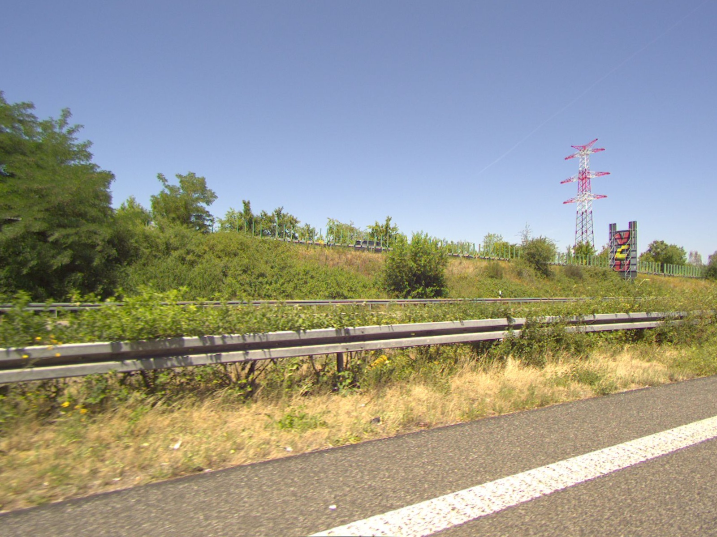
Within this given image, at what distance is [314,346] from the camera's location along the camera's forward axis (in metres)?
5.40

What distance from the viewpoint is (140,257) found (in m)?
24.8

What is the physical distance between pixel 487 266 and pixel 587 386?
3668cm

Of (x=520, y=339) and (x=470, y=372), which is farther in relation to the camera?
(x=520, y=339)

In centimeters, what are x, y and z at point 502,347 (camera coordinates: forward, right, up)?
(698, 226, -119)

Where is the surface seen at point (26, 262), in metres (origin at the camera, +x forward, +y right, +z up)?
(20.80, -15.94, 0.27)

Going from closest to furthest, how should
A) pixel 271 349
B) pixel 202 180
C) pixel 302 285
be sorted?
pixel 271 349
pixel 302 285
pixel 202 180

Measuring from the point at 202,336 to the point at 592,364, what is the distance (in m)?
6.03

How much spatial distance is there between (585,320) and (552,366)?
1759mm

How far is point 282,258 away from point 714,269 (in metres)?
62.8

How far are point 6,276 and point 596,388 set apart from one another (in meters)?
25.0

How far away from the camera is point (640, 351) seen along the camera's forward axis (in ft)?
27.5

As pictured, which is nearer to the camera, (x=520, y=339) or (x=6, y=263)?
(x=520, y=339)

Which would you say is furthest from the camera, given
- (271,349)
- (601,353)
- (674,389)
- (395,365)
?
(601,353)

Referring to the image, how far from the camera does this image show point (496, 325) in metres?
7.16

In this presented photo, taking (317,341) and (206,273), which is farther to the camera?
(206,273)

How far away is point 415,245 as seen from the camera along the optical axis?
3363 cm

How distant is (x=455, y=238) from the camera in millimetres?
45234

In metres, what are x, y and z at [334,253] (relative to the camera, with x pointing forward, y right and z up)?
(38.06, -2.12, 1.22)

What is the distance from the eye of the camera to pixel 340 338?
5.65 m

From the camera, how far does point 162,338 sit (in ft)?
14.6

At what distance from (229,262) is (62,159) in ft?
40.3

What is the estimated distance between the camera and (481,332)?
686 cm
